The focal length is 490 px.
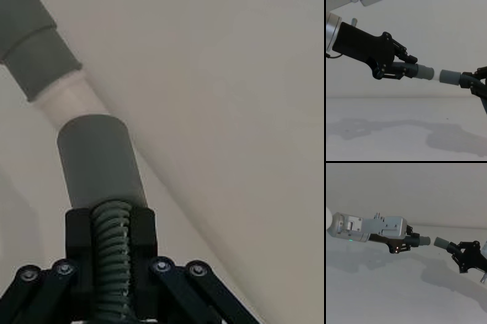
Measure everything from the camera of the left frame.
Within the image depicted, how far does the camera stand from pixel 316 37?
1.260 ft

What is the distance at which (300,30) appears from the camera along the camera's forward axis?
39.0 cm

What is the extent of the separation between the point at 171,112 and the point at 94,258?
324 millimetres

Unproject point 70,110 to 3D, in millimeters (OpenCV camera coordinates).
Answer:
(-33, -19, 172)

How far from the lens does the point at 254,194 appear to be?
0.426 metres

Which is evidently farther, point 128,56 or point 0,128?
point 128,56

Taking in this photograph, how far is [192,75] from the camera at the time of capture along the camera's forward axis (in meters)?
0.451

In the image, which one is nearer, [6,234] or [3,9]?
[3,9]

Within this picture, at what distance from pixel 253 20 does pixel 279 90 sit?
0.062 m

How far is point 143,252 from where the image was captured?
0.153m

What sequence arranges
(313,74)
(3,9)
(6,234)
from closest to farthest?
(3,9), (6,234), (313,74)

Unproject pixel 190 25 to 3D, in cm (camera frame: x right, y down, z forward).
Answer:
(2.4, -12.4, 44.8)

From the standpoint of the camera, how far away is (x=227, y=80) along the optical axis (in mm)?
432

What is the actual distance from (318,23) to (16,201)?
0.848ft

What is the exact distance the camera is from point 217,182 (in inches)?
17.56

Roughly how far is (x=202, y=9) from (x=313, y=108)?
13.3 cm

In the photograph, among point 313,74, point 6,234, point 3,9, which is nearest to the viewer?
point 3,9

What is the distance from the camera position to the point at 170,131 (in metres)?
0.468

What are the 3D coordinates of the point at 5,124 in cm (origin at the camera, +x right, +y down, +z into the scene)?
(-11.7, -2.8, 35.2)

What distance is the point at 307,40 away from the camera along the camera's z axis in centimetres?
38.7

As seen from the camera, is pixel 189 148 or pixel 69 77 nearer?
pixel 69 77

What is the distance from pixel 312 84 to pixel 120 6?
0.687 ft

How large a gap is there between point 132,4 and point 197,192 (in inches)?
7.74
